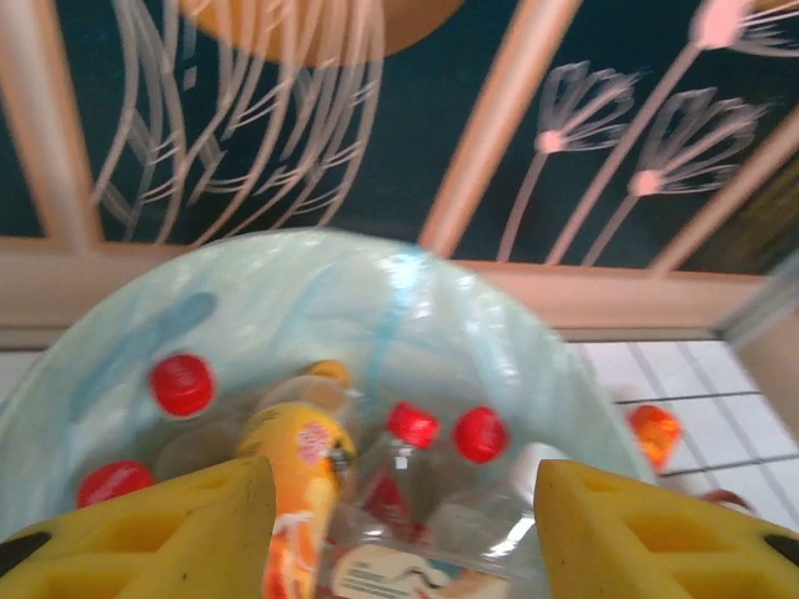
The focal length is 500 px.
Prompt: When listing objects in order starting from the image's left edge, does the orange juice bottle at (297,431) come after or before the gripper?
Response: before

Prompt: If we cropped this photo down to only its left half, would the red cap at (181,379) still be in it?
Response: yes

